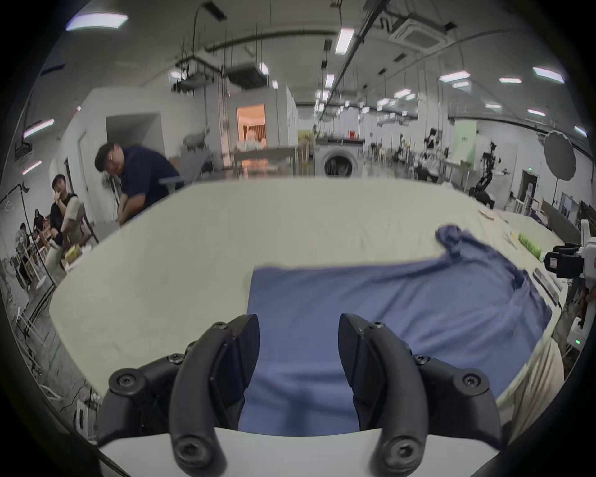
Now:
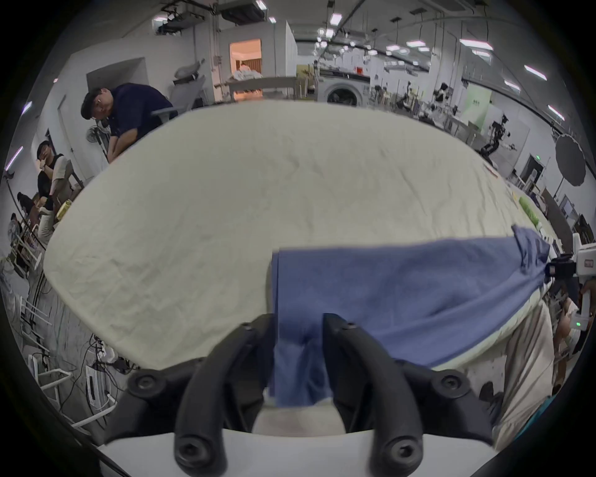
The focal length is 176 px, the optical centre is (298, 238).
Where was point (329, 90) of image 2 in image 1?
[326, 158]
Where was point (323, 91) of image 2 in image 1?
[320, 160]
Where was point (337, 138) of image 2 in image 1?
[321, 228]
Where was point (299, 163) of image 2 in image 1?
[277, 268]
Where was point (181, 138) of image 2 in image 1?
[180, 221]
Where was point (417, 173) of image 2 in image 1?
[400, 258]
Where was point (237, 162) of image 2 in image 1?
[222, 264]
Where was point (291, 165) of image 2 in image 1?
[270, 271]
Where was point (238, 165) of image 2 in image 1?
[223, 268]
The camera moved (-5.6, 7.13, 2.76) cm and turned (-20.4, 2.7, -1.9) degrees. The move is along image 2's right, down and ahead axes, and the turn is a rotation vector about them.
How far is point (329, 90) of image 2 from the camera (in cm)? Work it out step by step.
In image 1: (326, 158)
Lens distortion: too large to triangulate
Depth ≈ 148.2 cm
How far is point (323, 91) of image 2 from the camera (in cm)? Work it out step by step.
In image 1: (320, 160)
Lens distortion: too large to triangulate
Depth ≈ 149.6 cm
